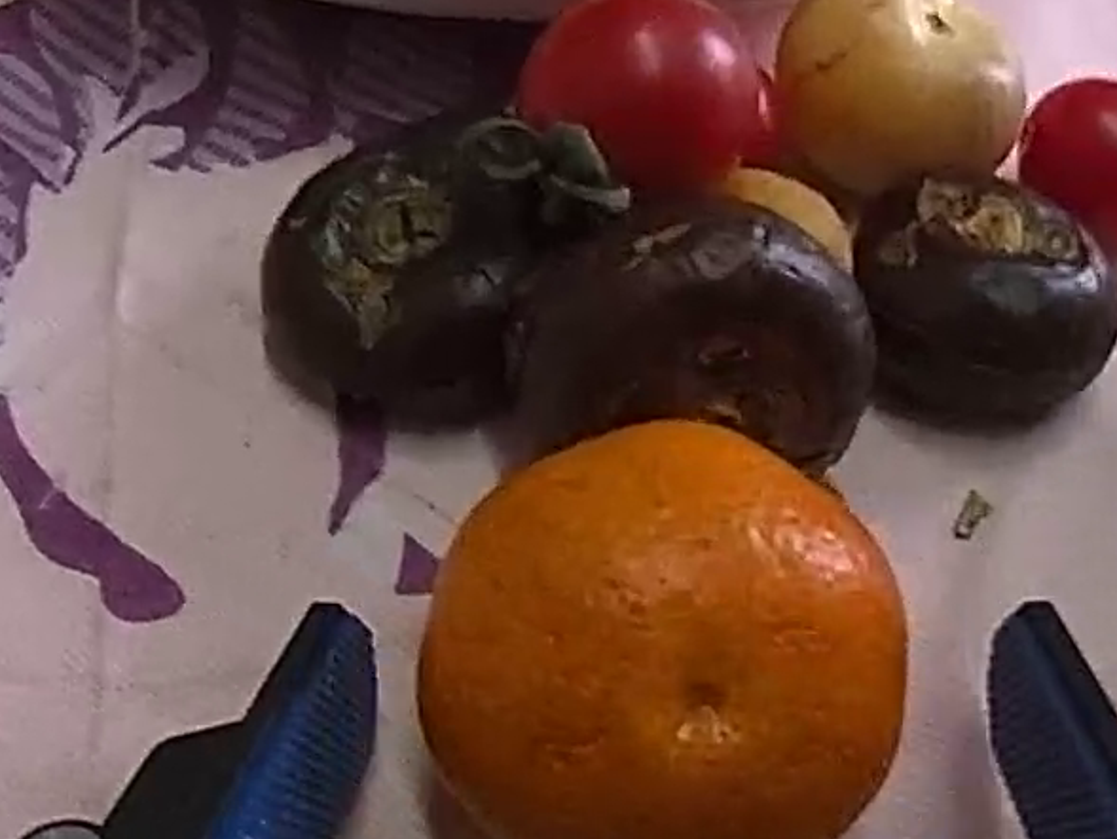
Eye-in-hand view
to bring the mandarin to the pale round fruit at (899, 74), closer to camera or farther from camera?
farther

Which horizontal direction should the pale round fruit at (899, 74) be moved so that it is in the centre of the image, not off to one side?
left

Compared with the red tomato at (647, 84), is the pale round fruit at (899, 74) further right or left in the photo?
right

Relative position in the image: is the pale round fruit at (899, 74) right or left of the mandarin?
right

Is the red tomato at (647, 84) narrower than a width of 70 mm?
yes

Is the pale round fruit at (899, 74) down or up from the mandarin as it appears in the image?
up

